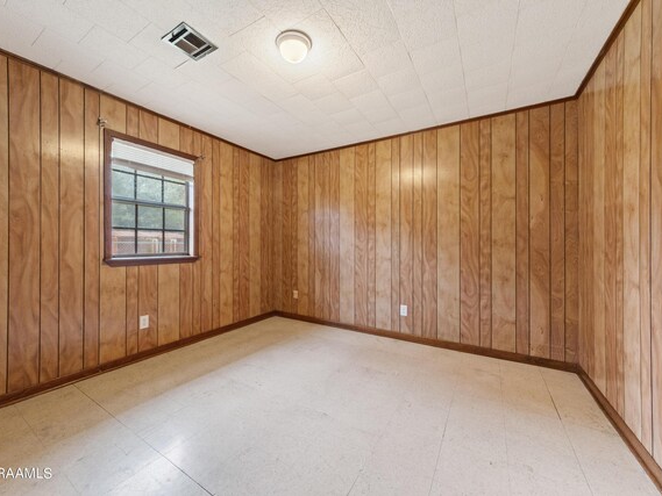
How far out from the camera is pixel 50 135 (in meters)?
2.02

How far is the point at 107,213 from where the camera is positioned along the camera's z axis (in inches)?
91.5

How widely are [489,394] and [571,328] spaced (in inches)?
43.9

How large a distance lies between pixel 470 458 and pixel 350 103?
2808 millimetres

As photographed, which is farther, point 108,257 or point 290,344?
point 290,344

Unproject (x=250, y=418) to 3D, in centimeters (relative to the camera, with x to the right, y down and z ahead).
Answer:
(-53, 111, 173)

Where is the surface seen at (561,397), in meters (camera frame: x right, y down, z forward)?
(1.70, 1.12, 2.07)

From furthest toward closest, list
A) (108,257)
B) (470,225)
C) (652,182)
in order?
(470,225) > (108,257) > (652,182)

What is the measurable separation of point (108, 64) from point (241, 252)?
7.64 ft

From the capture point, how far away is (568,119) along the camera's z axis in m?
2.53

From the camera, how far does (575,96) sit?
2.49 meters

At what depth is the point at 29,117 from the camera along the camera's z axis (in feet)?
6.27

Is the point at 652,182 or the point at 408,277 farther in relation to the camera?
the point at 408,277

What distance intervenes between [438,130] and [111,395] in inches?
153

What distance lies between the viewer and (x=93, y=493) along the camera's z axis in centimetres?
118

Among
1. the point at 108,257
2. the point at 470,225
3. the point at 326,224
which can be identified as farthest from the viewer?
the point at 326,224

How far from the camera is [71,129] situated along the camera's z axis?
2.12m

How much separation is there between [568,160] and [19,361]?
15.6 feet

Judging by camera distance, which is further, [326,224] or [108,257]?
[326,224]

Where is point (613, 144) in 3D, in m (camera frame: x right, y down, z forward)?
(1.83, -0.67, 1.83)

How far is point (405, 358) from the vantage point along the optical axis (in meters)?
2.74

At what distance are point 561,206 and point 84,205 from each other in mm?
4210

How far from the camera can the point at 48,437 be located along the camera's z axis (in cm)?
151
